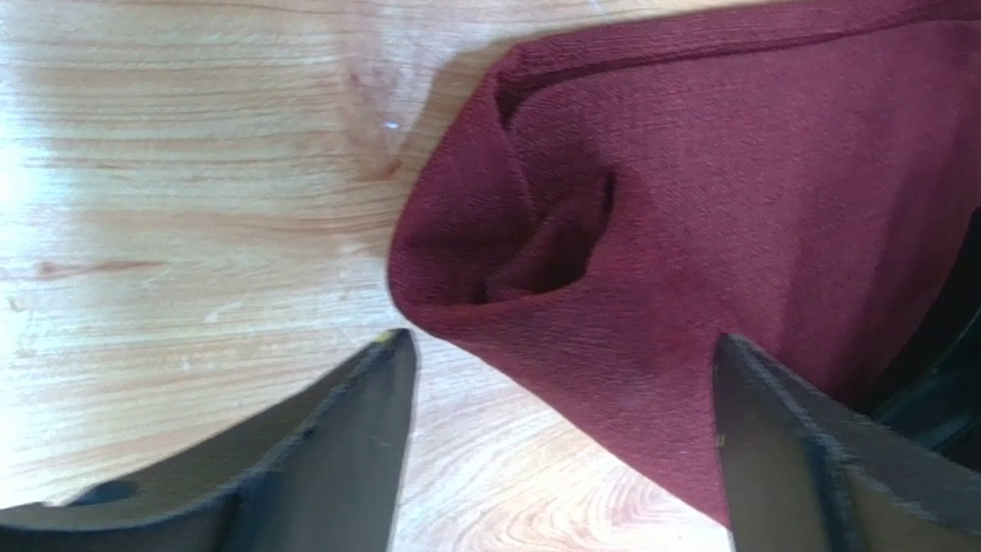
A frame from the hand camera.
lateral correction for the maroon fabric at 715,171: right
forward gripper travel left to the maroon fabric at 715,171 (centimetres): 6.7
